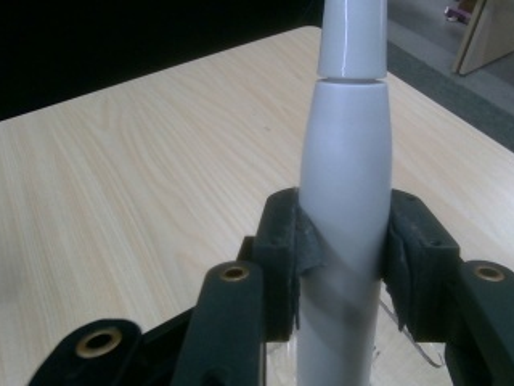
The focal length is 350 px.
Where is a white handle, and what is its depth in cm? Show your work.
Location: (342, 193)
Endpoints: (299, 192), (391, 193)
Size in the image = √((391 − 299)² + (193 − 192)²) = 92 px
Actual size ≈ 2.4 cm
Depth = focal length × actual size / size in the image = 350 × 2.4 / 92 = 9.1 cm
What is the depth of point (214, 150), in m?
0.39
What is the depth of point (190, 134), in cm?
40.0
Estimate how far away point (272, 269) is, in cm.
7.4
